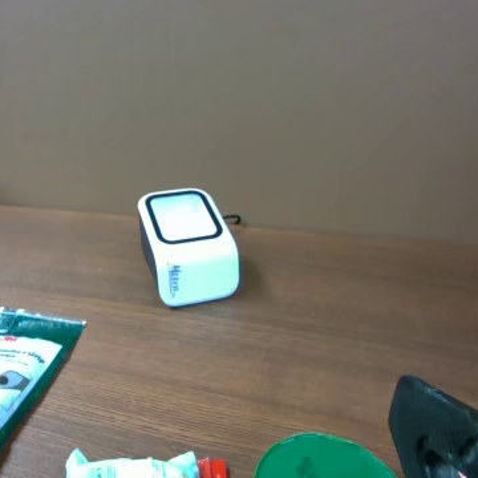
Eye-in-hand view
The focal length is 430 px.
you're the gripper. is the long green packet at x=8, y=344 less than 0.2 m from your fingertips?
no
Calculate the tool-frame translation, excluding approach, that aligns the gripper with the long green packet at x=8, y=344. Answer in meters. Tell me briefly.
Go 0.154 m left and 0.170 m down.
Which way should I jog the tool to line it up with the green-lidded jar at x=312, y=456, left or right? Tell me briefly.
My answer: right.
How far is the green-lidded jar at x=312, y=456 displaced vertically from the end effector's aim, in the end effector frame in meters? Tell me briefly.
0.100 m down in the tool frame.
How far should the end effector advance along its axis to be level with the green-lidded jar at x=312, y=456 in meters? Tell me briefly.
Roughly 0.065 m.
